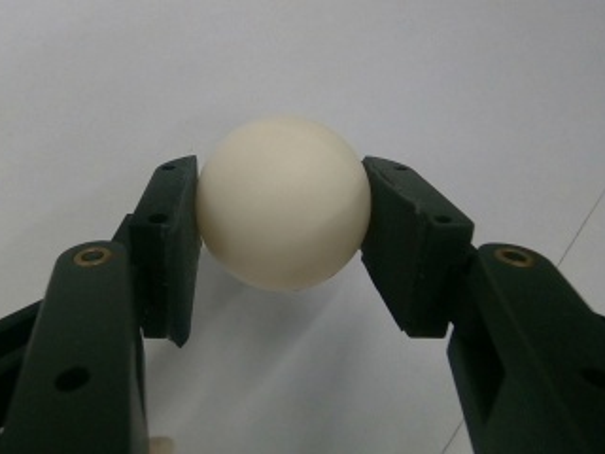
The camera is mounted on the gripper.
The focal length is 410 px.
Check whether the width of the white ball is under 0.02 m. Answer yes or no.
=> no
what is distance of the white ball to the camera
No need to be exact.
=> roughly 0.09 m
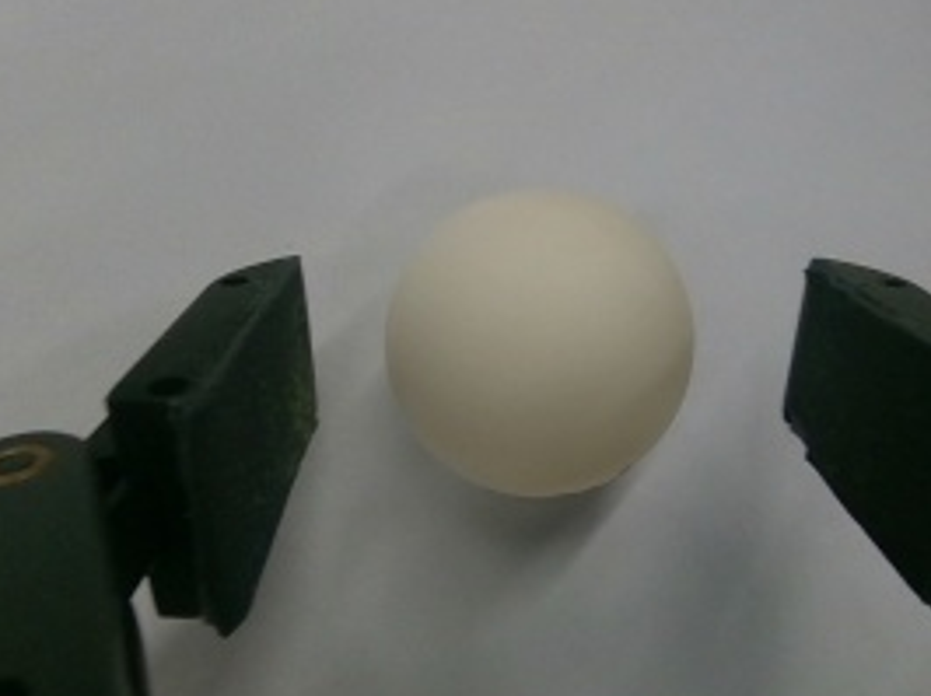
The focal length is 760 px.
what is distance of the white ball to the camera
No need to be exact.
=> roughly 0.08 m
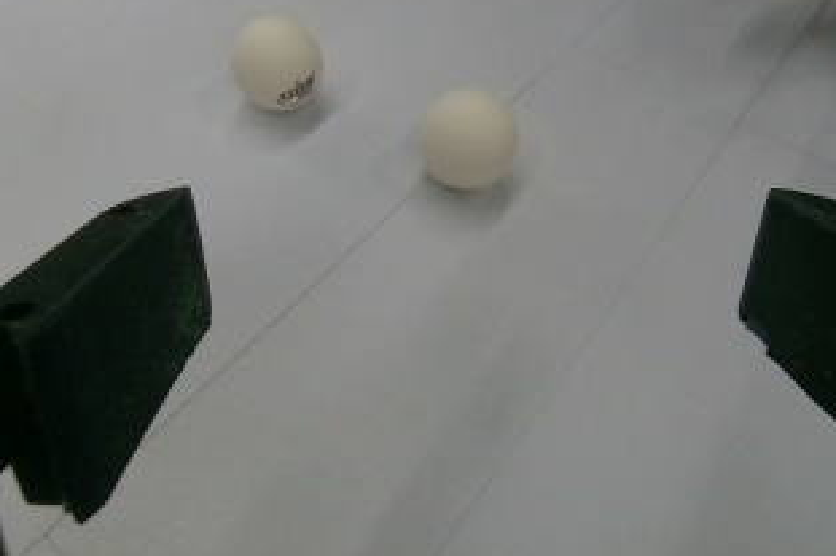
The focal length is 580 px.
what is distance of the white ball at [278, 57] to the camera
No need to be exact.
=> roughly 0.24 m
